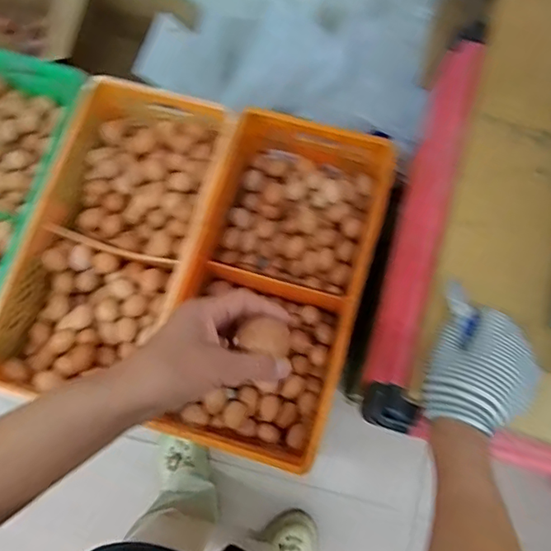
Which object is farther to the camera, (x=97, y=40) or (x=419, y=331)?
(x=97, y=40)

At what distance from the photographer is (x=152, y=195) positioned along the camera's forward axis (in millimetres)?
1060

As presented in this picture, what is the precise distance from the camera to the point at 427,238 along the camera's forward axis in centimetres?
61.6

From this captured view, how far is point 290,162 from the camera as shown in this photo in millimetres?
1138

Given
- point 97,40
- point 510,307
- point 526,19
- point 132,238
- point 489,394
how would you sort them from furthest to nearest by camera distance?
point 97,40 → point 132,238 → point 526,19 → point 510,307 → point 489,394

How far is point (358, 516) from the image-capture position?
1.252 metres

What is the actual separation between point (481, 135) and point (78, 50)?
1.172 m

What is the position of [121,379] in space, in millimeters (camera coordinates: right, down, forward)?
(-107, 72, 355)

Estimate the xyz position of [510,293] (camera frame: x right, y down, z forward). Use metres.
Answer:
(0.252, 0.019, 0.547)

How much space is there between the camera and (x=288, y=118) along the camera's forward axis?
1031mm

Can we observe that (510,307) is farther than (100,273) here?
No

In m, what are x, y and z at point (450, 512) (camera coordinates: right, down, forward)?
(0.141, 0.191, 0.411)

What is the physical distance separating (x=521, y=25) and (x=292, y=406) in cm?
73.4

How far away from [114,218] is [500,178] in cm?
77.5

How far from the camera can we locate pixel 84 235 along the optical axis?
3.511ft

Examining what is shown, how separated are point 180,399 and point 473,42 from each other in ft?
1.945

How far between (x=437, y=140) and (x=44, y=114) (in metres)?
0.878

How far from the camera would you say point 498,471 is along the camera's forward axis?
4.386 ft

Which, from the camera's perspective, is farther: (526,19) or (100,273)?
(100,273)

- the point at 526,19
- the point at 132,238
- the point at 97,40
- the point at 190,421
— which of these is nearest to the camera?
the point at 526,19

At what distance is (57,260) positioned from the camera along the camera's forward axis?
3.393 feet

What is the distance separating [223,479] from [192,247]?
69.5cm

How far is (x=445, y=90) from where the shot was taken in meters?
0.691
